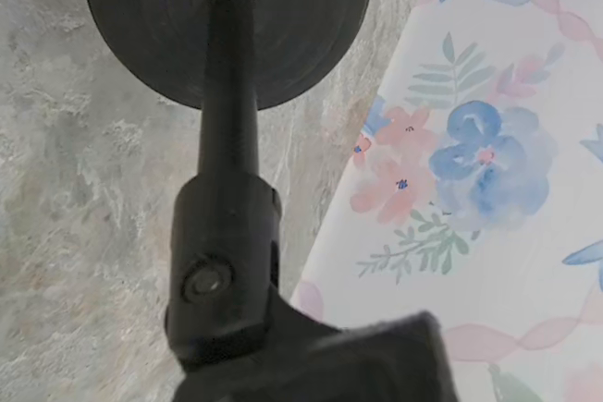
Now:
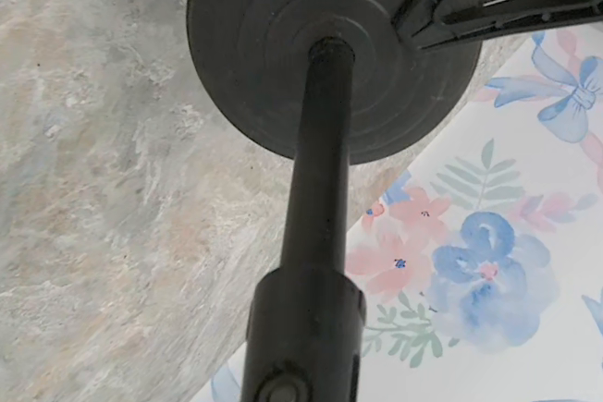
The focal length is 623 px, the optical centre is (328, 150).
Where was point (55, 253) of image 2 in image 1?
[50, 305]
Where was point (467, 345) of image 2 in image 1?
[488, 231]
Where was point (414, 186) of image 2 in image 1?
[391, 107]
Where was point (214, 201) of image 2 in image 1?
hidden
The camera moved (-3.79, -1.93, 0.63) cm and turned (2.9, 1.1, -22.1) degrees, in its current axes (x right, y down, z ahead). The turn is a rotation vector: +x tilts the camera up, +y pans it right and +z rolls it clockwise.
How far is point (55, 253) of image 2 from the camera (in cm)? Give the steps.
In image 1: (50, 305)
Lens distortion: small, but non-square pixels can throw off triangulation
Depth by eye ≈ 34.9 cm
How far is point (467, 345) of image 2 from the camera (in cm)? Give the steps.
In image 1: (488, 231)
Lens distortion: small, but non-square pixels can throw off triangulation
Depth by eye ≈ 66.7 cm
